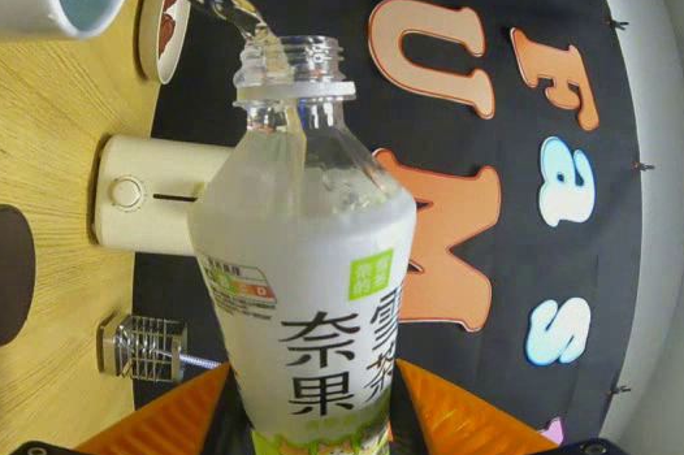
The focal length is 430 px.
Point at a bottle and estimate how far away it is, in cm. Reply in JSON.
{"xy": [304, 215], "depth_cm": 8.2}
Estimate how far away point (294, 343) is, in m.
0.091
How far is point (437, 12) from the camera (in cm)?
78.3
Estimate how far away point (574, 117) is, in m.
0.879
